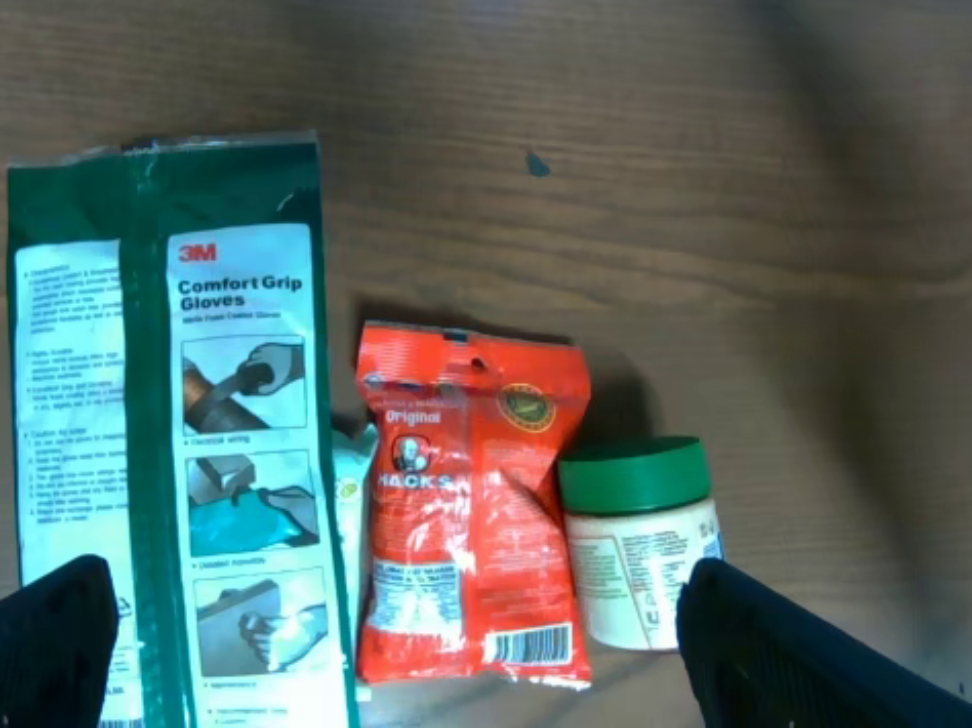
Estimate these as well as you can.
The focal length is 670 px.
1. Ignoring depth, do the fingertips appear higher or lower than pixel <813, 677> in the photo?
higher
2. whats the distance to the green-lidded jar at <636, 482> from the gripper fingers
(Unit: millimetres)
215 mm
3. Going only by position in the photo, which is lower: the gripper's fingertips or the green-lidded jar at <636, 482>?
the gripper's fingertips
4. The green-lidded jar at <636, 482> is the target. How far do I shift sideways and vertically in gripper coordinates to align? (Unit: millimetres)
104 mm right; 99 mm down
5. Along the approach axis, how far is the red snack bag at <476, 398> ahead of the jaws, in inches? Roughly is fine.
8 in
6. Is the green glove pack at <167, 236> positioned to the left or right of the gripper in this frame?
left
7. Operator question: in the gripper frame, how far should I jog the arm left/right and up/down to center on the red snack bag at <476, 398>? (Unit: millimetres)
38 mm right; 76 mm down
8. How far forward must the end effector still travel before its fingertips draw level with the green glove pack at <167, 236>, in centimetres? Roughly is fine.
20 cm
